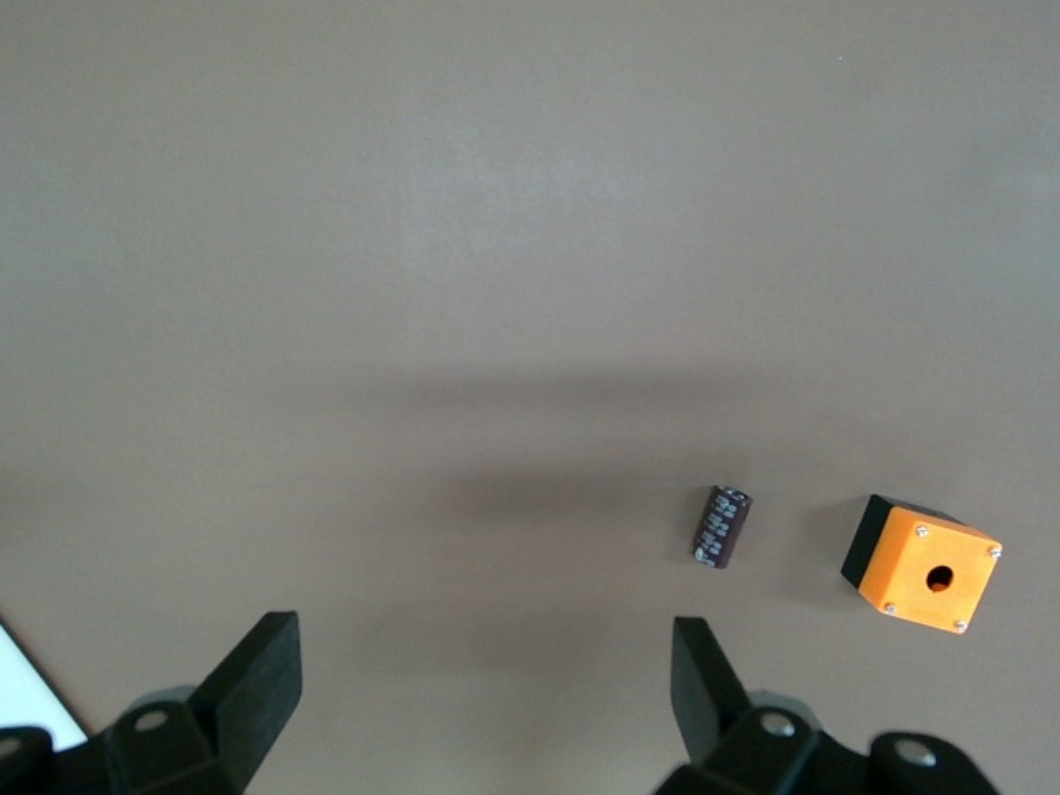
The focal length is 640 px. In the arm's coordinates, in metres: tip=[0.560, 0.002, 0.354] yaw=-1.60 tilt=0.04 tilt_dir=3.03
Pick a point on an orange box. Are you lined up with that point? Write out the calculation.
Orange box: at (921, 567)
Spot straight below the gripper: (517, 404)
Offset right in the image ≈ 0.302 m
Offset up in the image ≈ -0.116 m
Image right, in the arm's axes = (cos(yaw), sin(yaw)) = (cos(-1.60), sin(-1.60)) = (-0.029, -1.000)
Image up, in the arm's axes = (-sin(yaw), cos(yaw)) = (1.000, -0.029)
Move = offset right * image right + offset up * image up = 0.302 * (-0.029, -1.000) + (-0.116) * (1.000, -0.029) = (-0.125, -0.299) m
Target = tip + move = (0.560, 0.002) + (-0.125, -0.299) = (0.435, -0.297) m
Length of the move = sqrt((-0.125)^2 + (-0.299)^2) = 0.324 m
Lined up (within 0.02 m)? 0.324 >= 0.02, so no
